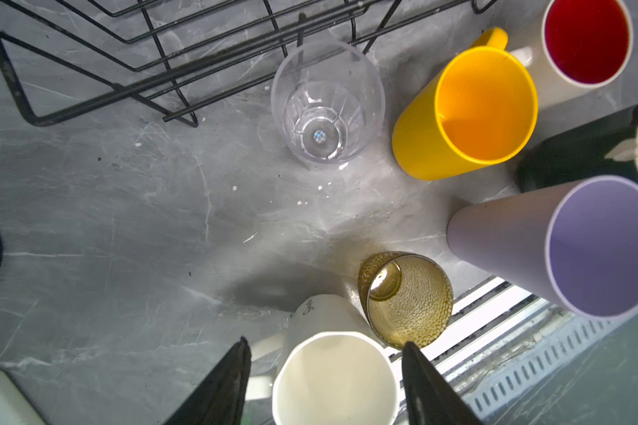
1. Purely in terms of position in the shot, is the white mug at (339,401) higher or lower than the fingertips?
lower
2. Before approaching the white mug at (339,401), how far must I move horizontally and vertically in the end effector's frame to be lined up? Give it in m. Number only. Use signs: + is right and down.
[0.011, 0.117]
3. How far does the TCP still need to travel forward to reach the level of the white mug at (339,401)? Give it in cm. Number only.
4.8
